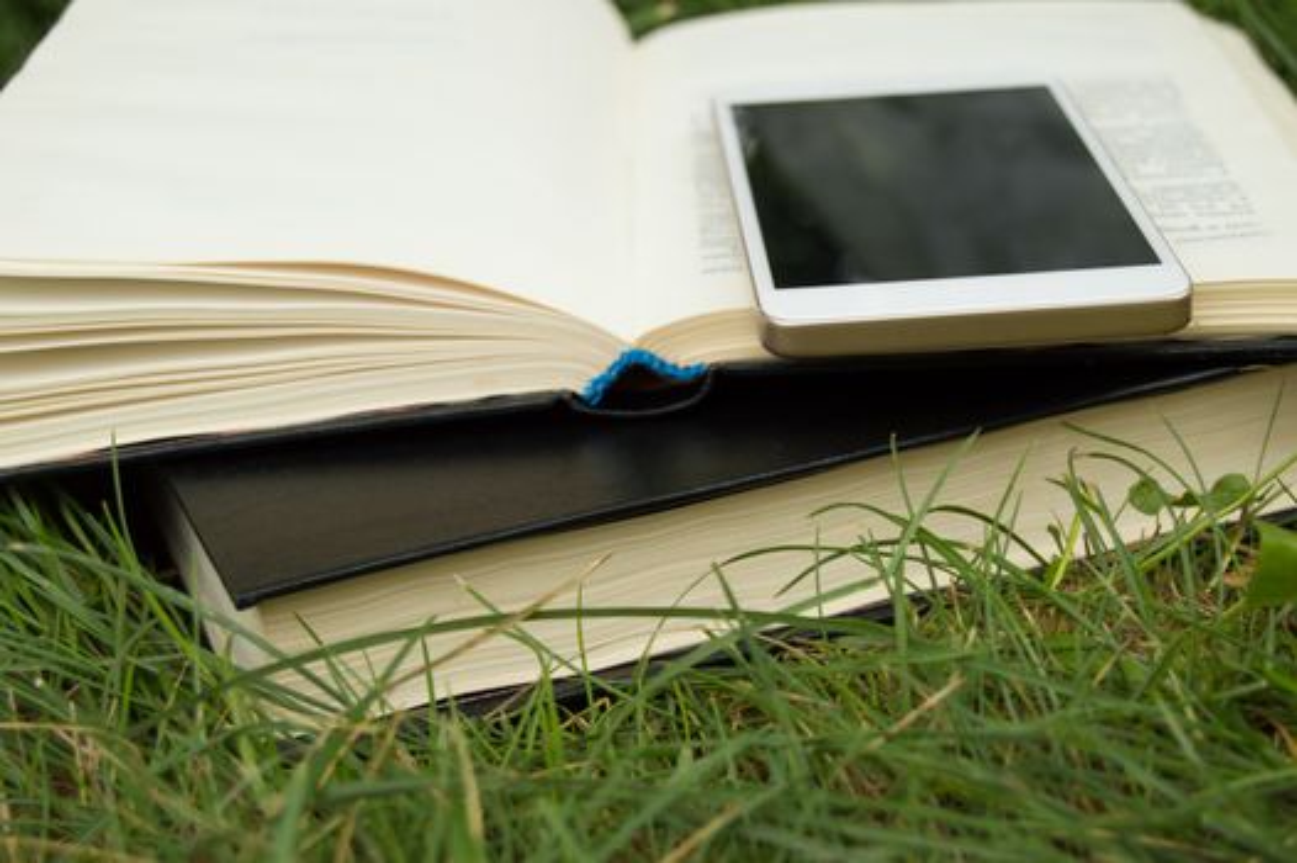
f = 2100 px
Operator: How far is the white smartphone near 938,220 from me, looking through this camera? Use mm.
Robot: Close to 365 mm.
